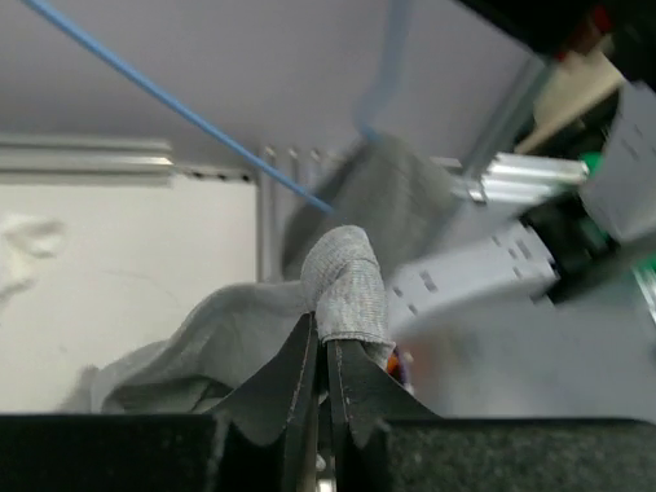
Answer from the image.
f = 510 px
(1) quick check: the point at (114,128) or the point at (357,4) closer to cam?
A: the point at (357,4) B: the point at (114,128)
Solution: A
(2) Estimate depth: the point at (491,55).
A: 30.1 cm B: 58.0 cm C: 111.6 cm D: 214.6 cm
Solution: B
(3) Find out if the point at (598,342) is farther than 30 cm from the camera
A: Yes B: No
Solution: A
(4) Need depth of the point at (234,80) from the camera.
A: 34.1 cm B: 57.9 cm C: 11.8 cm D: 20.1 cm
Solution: B
